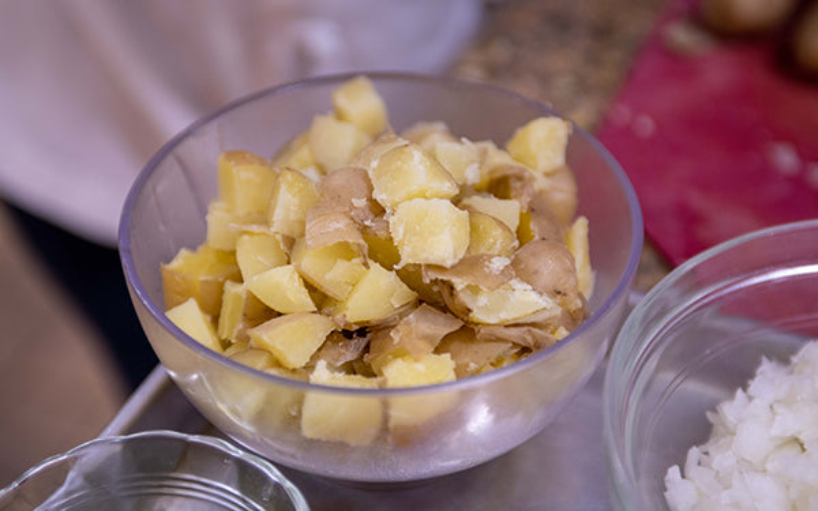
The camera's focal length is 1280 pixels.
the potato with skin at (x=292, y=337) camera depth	454 millimetres
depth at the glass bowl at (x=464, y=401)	429 millimetres
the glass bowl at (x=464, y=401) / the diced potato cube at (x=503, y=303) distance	45 millimetres
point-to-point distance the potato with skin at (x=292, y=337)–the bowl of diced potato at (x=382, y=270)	41 millimetres
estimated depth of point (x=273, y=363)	458 millimetres
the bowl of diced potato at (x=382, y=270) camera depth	464 millimetres
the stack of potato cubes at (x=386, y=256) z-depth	478 millimetres
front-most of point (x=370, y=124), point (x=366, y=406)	point (x=366, y=406)
